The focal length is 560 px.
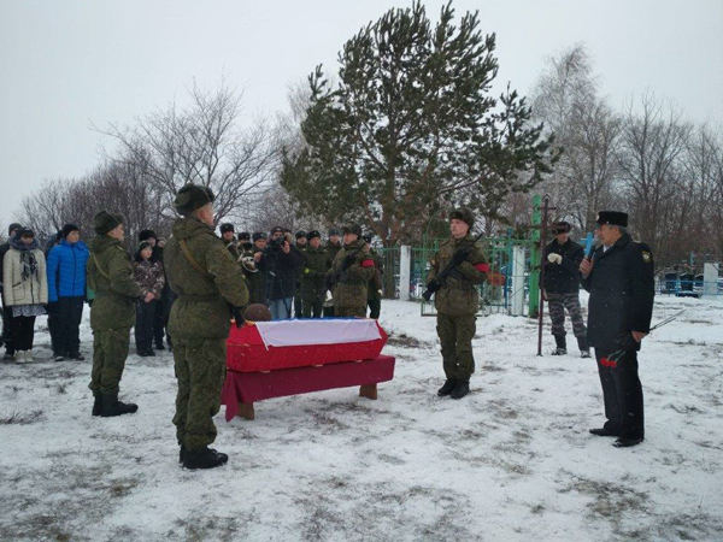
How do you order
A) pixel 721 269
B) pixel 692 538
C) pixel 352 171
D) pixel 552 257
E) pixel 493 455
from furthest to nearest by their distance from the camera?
pixel 721 269 > pixel 352 171 > pixel 552 257 > pixel 493 455 > pixel 692 538

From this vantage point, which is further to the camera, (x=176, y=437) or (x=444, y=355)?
(x=444, y=355)

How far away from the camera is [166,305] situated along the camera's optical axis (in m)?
8.30

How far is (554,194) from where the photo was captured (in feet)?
98.5

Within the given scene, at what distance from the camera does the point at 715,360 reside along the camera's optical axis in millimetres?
7742

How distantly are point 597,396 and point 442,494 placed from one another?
300 centimetres

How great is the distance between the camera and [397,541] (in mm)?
2816

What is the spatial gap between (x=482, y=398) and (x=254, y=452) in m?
2.59

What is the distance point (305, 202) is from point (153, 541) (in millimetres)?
14480

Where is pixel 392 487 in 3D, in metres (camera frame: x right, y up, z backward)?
(0.19, -1.33, -3.46)

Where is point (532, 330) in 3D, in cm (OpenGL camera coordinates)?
(323, -113, -1067)

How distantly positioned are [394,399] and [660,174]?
27117 mm

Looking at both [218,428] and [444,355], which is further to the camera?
[444,355]

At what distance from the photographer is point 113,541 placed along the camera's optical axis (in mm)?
2738

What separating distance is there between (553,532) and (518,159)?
14.1m

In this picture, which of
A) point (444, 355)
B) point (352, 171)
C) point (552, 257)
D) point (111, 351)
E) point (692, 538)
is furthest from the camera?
point (352, 171)

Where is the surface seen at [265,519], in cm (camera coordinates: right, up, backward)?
(-51, -132, -299)

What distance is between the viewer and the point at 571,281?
26.5ft

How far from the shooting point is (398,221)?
55.3 feet

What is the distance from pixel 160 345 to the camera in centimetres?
829

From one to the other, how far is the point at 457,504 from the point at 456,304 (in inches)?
100

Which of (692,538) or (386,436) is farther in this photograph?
(386,436)

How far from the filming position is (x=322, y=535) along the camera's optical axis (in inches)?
112
